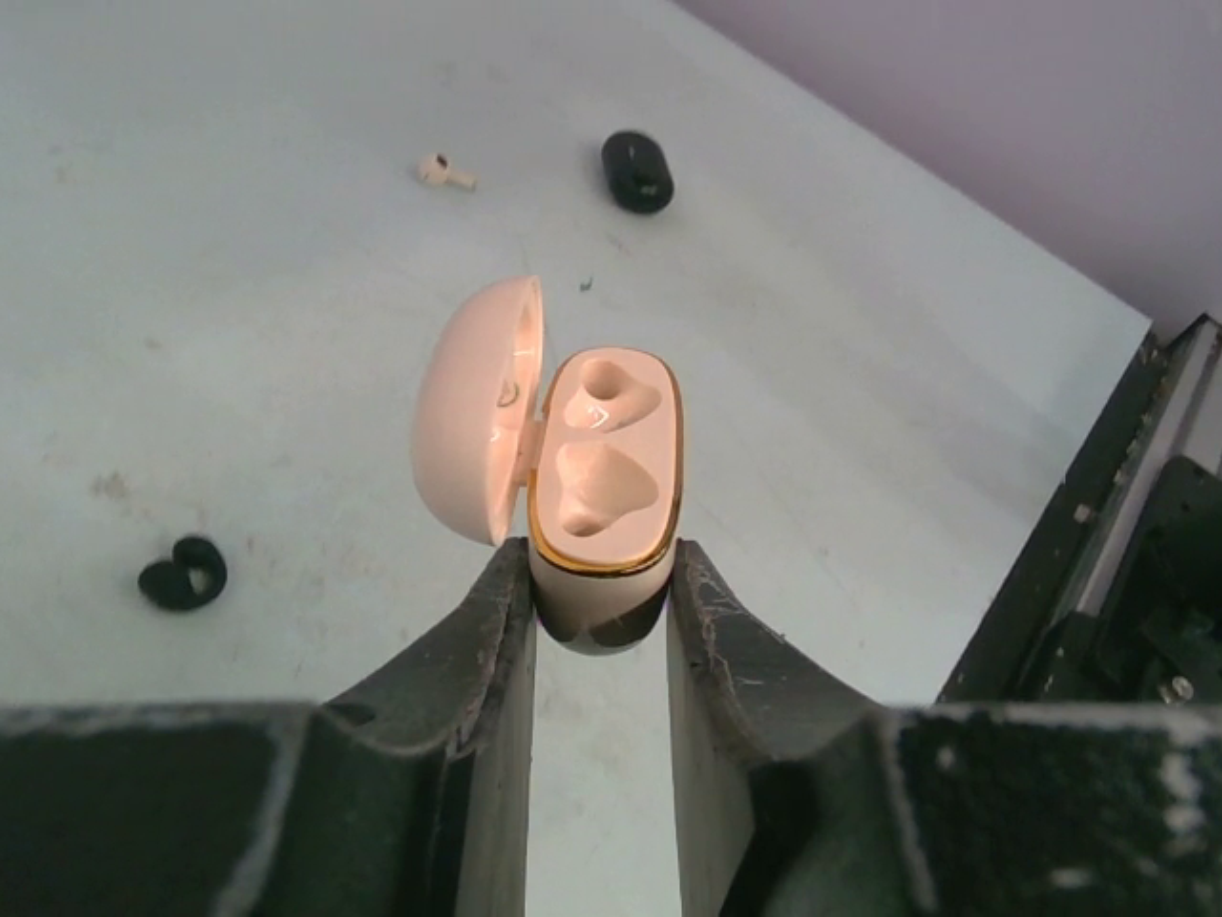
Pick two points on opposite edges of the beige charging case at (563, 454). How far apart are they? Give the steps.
Actual size ≈ 4.7 cm
Opposite edges: (443, 332), (671, 563)
Apparent size = √((671 − 443)² + (563 − 332)²) = 325 px
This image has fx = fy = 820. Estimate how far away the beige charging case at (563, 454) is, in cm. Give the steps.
Distance from the camera = focal length × actual size / apparent size = 820 × 4.7 / 325 = 11.9 cm
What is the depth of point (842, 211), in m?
0.565
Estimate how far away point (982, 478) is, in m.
0.427
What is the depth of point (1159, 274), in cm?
62.8
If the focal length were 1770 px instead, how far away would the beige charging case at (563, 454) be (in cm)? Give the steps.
Distance from the camera = focal length × actual size / apparent size = 1770 × 4.7 / 325 = 25.6 cm
